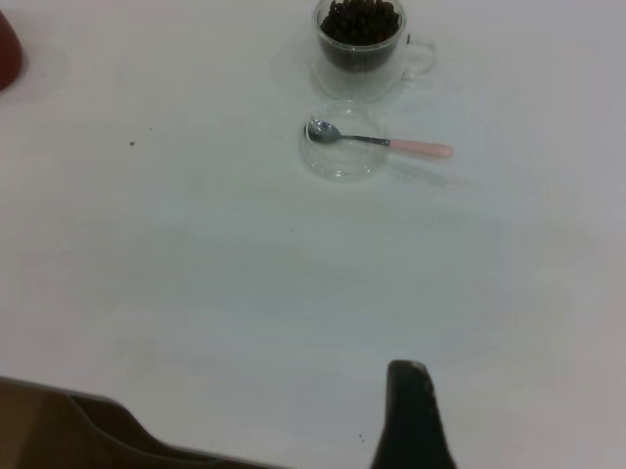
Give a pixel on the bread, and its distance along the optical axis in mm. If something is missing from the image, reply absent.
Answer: absent
At which pixel can you see a spoon, and how far away, in mm? If something is missing from the image, reply absent.
Answer: [391, 143], 590 mm
Distance of the spot at pixel [534, 448] from camera < 200 mm?
Answer: nope
